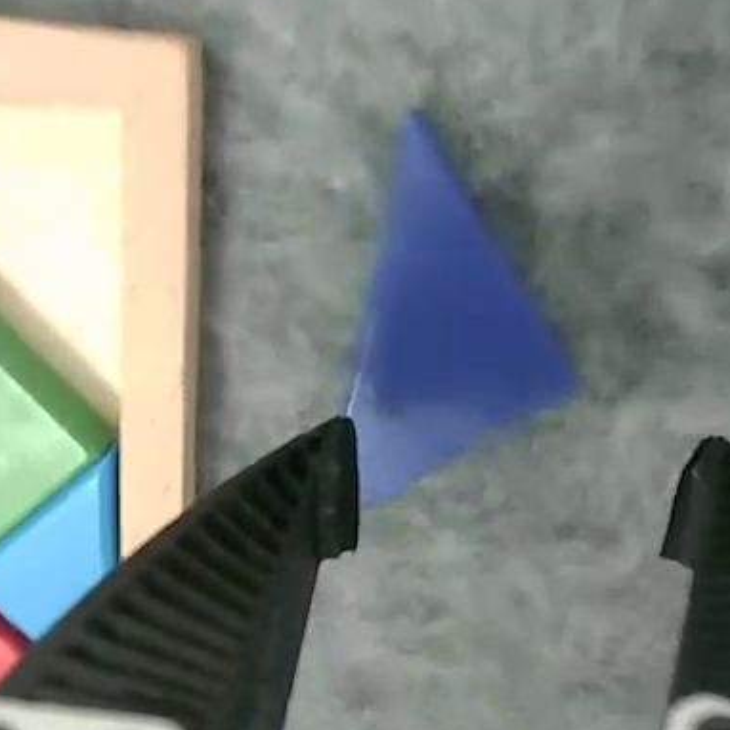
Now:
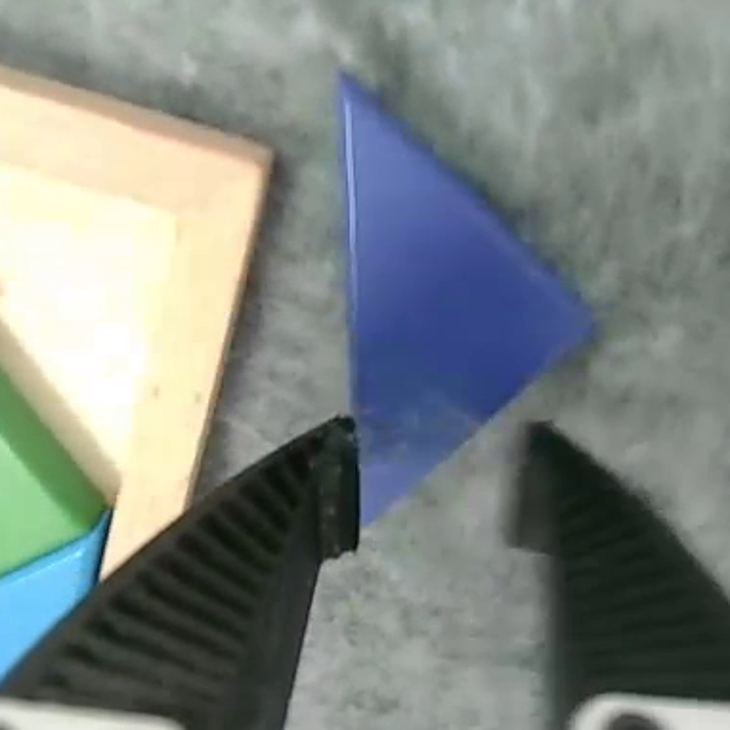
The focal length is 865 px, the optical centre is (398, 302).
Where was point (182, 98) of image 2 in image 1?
[110, 9]
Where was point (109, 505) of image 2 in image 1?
[115, 433]
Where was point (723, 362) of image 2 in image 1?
[686, 172]
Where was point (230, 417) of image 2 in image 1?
[219, 325]
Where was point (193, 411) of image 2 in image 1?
[174, 308]
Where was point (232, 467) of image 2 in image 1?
[231, 377]
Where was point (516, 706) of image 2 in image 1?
[568, 589]
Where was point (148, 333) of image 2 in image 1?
[122, 246]
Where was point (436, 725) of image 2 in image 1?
[490, 624]
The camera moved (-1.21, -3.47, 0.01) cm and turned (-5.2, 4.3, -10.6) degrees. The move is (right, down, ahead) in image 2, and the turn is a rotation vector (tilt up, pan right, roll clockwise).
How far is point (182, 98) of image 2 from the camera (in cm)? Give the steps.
In image 1: (110, 9)
Lens distortion: small
Without the rotation = (110, 9) rotated by (5.2, -4.3, 10.6) degrees = (94, -149)
Disparity in y = -149 − 98 = -247 px
Pixels from centre = -149 − 302 = -451 px
Depth = (focal length × move down − pixels from centre × move ahead) / disparity = (865 × (-3.47) − (-451) × 0.01) / (-247) = (-3001.55 − (-4.51)) / (-247) = -2997.04 / (-247) = 12.1 cm
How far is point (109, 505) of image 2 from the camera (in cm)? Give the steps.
In image 1: (115, 433)
Lens distortion: small
Without the rotation = (115, 433) rotated by (5.2, -4.3, 10.6) degrees = (31, 295)
Disparity in y = 295 − 505 = -210 px
Pixels from centre = 295 − 302 = -7 px
Depth = (focal length × move down − pixels from centre × move ahead) / disparity = (865 × (-3.47) − (-7) × 0.01) / (-210) = (-3001.55 − (-0.07)) / (-210) = -3001.48 / (-210) = 14.3 cm
